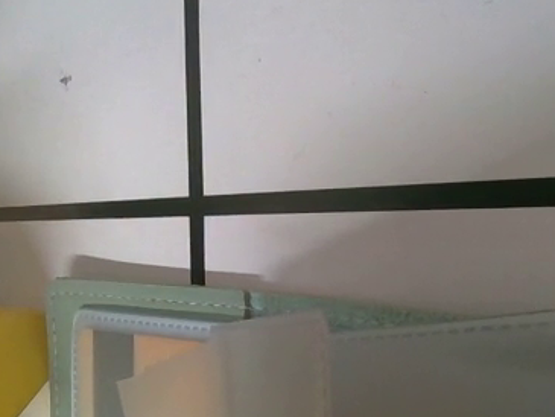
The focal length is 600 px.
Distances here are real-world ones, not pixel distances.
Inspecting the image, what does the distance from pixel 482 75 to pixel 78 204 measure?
9.7 centimetres

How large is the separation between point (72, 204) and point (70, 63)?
0.034m

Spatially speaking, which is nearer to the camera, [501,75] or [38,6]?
[501,75]

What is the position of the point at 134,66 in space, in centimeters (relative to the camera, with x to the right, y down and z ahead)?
(-3.1, -3.0, 13.2)

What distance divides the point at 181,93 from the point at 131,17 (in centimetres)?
2.3

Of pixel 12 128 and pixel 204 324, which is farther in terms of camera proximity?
pixel 12 128

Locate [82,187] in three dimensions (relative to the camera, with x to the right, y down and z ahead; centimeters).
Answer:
(-4.7, -0.5, 14.3)

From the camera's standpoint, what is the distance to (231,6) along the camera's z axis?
0.381 ft

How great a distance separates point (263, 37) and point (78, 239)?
2.68 inches

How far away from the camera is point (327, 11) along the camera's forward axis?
10.4cm

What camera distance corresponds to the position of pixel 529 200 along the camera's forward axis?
3.32 inches

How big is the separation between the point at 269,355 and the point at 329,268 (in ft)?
0.059

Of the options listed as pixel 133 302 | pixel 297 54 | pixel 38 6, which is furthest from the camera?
pixel 38 6

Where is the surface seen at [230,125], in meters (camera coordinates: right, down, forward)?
(-0.009, -0.016, 0.116)

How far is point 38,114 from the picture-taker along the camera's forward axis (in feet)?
0.505

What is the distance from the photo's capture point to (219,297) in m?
0.116

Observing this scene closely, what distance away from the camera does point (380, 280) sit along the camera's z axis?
0.319ft

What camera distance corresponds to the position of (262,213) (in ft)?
0.366

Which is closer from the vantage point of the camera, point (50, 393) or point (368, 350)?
point (368, 350)

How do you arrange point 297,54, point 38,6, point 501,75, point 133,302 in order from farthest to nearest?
point 38,6 > point 133,302 > point 297,54 > point 501,75

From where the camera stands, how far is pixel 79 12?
14.3cm

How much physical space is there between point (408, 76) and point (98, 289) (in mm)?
84

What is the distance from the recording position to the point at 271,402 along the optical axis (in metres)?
0.098
